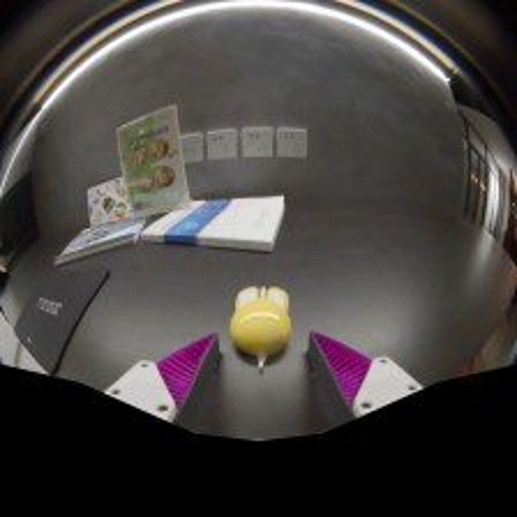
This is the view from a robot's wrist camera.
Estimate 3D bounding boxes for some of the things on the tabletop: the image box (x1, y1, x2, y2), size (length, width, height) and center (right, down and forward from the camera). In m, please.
- yellow computer mouse: [231, 286, 291, 367], [0.078, 0.056, 0.040], [0.003, 0.064, 0.198] m

